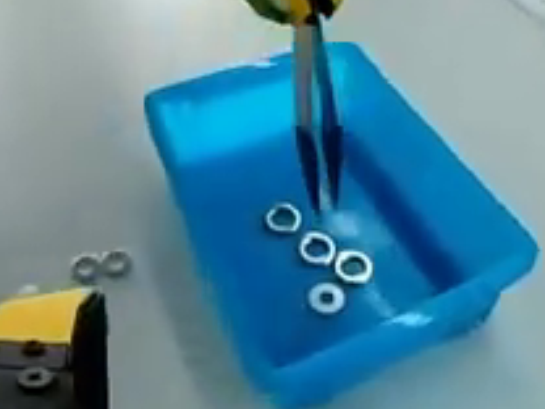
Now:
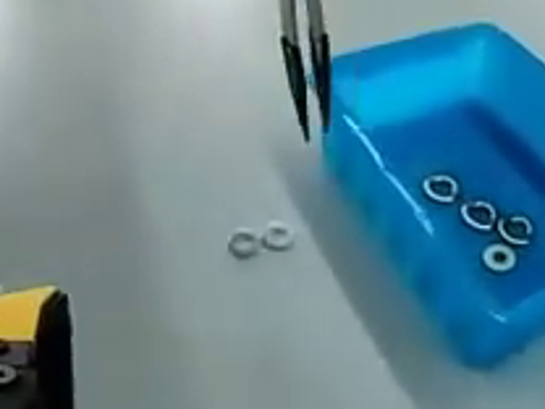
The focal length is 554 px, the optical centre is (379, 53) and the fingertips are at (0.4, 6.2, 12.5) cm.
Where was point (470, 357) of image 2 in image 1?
[276, 402]
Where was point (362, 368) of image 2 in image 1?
[185, 400]
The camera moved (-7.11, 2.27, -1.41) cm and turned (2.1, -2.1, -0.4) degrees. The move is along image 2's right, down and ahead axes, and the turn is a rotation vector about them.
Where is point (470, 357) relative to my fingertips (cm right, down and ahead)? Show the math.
Same point in image 1: (276, 402)
Lens distortion: too large to triangulate
Estimated depth ≈ 19.6 cm
Right of the camera ≈ 3.6 cm
Down from the camera ≈ 12.2 cm
Offset = (right, down, depth) − fingertips = (3.6, 12.2, 19.6) − (0.4, 6.2, 12.5) = (3.2, 6.0, 7.1) cm
Would closing now pinch that exact spot? no
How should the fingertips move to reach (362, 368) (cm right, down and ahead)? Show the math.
Same point in image 1: (185, 400)
Lens distortion: too large to triangulate
Estimated depth ≈ 19.7 cm
Right of the camera ≈ -0.7 cm
Down from the camera ≈ 12.6 cm
Offset = (right, down, depth) − fingertips = (-0.7, 12.6, 19.7) − (0.4, 6.2, 12.5) = (-1.1, 6.4, 7.2) cm
Would closing now pinch that exact spot? no
